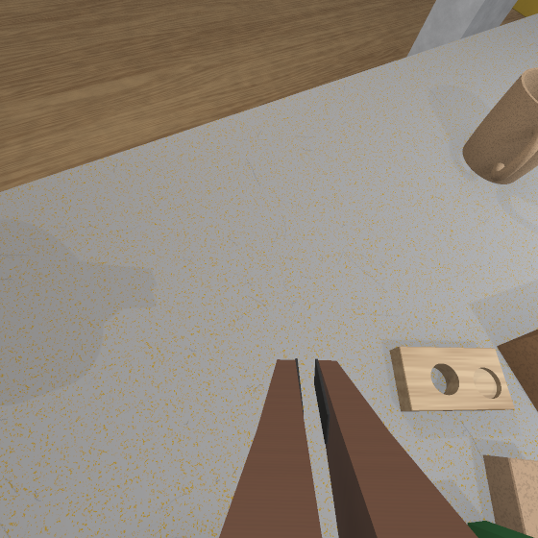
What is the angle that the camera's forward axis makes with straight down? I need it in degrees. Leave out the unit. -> 28
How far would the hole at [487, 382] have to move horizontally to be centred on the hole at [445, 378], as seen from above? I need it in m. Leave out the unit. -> 0.03
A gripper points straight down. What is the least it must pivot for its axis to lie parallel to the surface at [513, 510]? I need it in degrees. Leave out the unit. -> 0
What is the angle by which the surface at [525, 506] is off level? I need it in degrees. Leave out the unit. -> 1
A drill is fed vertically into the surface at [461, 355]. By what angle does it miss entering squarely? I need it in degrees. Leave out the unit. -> 0
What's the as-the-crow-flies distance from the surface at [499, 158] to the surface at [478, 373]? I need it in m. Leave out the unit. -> 0.23
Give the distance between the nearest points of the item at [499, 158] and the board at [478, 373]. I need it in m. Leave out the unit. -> 0.17
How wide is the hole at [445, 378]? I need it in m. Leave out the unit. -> 0.02
